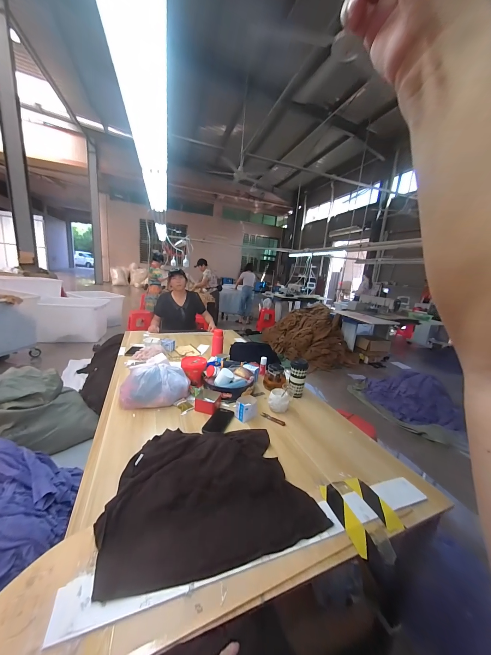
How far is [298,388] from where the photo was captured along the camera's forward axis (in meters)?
1.25

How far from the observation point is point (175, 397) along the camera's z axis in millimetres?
1055

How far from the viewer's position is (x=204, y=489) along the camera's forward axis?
63.9 centimetres

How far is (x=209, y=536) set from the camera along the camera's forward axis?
55.2cm

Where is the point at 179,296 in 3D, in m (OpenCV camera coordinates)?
(-0.697, -0.323, 2.465)

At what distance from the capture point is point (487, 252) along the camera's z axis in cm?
14.2

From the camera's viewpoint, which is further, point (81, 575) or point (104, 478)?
point (104, 478)

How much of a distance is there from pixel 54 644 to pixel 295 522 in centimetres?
48.5

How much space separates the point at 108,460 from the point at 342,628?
1.10 metres

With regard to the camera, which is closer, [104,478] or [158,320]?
[104,478]

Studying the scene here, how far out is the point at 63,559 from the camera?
48.2cm

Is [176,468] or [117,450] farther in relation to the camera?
[117,450]

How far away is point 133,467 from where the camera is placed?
0.70m

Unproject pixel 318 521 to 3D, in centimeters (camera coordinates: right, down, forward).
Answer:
(18.5, 49.8, 61.0)

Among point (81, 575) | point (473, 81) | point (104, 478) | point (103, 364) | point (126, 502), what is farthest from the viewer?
point (103, 364)

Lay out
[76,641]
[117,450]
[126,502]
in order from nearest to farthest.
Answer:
[76,641] → [126,502] → [117,450]

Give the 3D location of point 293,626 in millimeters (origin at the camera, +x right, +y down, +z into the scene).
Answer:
(179, 1121, 893)

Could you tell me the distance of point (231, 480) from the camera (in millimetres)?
656

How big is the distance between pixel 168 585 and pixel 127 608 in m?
0.07

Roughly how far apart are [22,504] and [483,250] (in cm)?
149.8

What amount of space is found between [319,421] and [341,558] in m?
0.56

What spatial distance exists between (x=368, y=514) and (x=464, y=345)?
713mm

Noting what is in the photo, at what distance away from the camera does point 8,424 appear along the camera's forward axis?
4.647ft
